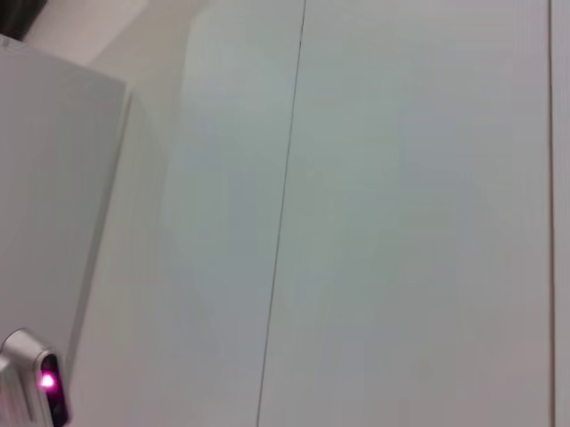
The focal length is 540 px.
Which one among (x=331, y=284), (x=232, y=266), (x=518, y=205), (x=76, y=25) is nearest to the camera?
(x=518, y=205)

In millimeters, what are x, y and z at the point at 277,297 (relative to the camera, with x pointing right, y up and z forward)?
(-19, -114, 744)

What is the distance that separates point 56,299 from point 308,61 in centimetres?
98.6

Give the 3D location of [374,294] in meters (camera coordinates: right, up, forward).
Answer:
(0.095, -0.089, 0.611)

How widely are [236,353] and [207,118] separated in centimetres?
47.4

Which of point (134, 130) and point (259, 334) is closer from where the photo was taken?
point (259, 334)

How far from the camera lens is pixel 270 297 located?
756 mm

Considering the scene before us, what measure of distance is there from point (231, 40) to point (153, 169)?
34.6 cm

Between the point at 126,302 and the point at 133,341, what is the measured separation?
0.346 ft

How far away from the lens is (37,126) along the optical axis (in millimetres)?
1438

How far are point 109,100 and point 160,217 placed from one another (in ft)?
1.91

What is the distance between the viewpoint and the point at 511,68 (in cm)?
53.1

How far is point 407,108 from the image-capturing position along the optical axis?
0.63 m

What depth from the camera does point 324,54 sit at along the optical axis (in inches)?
31.00

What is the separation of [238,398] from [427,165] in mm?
417

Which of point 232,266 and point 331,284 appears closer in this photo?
point 331,284

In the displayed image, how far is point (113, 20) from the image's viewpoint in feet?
5.88

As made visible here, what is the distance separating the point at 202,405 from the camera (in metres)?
0.82

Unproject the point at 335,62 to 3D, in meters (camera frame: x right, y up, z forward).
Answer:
(0.062, 0.216, 0.763)

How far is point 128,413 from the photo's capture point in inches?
40.06

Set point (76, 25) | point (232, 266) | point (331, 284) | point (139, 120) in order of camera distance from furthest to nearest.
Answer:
point (76, 25) > point (139, 120) > point (232, 266) > point (331, 284)

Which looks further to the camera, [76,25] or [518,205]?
[76,25]

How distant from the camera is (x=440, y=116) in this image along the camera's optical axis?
23.34 inches
